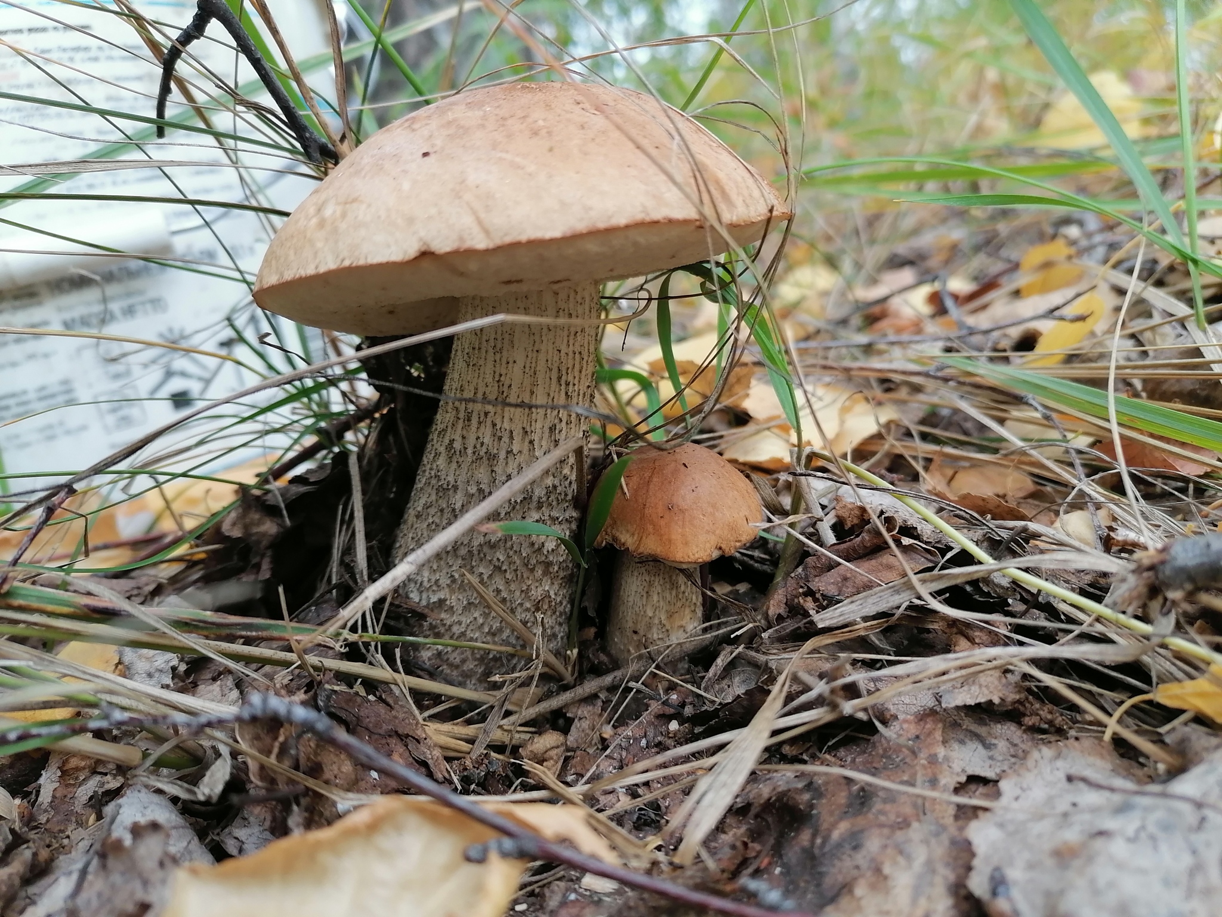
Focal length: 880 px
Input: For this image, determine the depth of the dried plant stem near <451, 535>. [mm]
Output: 167
